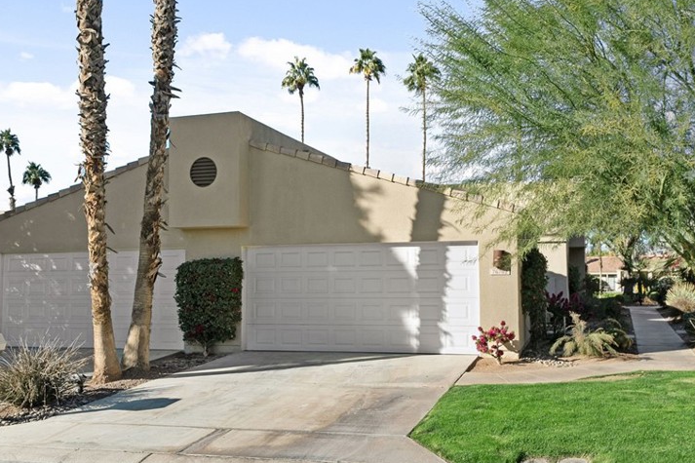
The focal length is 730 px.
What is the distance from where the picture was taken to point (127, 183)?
1632 cm

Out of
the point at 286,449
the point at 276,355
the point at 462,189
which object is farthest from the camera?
the point at 276,355

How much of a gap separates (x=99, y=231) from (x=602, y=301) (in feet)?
56.4

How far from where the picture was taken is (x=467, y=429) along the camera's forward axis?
8.08 metres

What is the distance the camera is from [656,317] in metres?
23.8

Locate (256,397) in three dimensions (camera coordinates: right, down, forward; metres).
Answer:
(-1.32, 2.44, 10.80)

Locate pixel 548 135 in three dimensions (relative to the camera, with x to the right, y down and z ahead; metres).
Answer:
(2.63, -1.27, 9.39)

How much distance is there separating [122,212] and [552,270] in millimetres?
12353

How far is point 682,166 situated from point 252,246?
9241 mm

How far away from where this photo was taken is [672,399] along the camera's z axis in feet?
29.4

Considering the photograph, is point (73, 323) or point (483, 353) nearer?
point (483, 353)

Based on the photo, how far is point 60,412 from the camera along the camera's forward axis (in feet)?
33.6

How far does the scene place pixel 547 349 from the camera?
572 inches

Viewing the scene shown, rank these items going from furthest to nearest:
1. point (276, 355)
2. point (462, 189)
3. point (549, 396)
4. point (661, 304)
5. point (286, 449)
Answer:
point (661, 304), point (276, 355), point (462, 189), point (549, 396), point (286, 449)

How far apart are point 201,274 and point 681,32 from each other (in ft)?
32.6

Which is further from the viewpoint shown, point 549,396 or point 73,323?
point 73,323

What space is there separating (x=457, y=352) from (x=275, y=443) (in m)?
6.34

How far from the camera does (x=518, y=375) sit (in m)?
11.8

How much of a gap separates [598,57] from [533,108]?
40.5 inches

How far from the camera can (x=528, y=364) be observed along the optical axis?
42.5 feet

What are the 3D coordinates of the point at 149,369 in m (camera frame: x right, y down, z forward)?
(-3.51, 2.47, 13.21)

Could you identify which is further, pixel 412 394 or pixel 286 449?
pixel 412 394

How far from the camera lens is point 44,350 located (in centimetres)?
1095
